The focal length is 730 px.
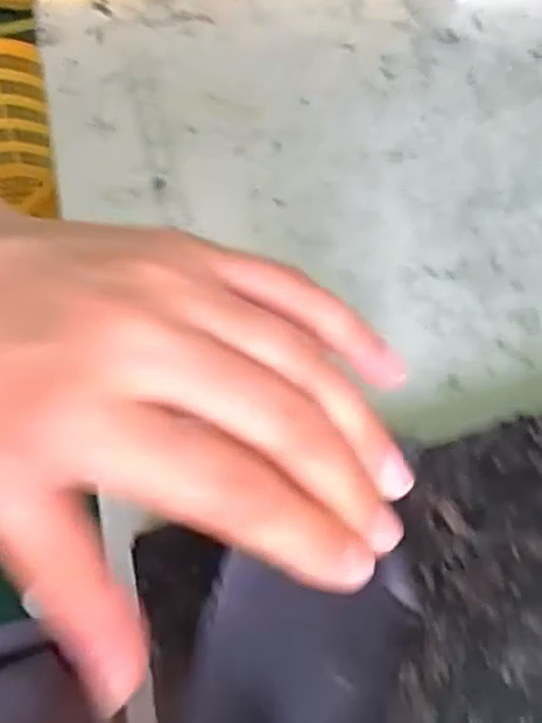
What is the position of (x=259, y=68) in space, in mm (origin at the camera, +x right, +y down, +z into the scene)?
(-9, -219, 535)

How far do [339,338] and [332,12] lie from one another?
47.3cm

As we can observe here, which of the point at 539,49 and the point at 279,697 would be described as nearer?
the point at 279,697

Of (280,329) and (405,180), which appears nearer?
(280,329)

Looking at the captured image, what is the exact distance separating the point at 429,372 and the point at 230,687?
0.18 meters

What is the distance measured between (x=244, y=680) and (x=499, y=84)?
1.437 feet

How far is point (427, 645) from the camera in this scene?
0.867 feet

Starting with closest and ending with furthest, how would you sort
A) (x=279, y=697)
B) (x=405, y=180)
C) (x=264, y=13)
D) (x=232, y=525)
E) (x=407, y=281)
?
1. (x=232, y=525)
2. (x=279, y=697)
3. (x=407, y=281)
4. (x=405, y=180)
5. (x=264, y=13)

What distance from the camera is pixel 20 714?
0.993ft

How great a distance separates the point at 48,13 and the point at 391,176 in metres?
0.33

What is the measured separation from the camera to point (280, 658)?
23.3 cm

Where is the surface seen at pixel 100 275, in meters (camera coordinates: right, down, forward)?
(-0.042, -0.022, 0.188)

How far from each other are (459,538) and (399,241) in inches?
7.42

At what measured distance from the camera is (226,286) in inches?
7.77

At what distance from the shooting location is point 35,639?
0.31 meters

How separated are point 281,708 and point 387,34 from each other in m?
0.48

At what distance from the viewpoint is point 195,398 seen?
182 mm

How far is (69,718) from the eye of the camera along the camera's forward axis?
0.31 meters

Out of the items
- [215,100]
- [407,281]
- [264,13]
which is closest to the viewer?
[407,281]

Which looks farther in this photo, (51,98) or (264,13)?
(264,13)

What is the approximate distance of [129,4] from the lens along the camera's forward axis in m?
0.59

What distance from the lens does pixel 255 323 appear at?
19.4 centimetres

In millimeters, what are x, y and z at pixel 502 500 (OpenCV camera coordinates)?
(94, 56, 294)
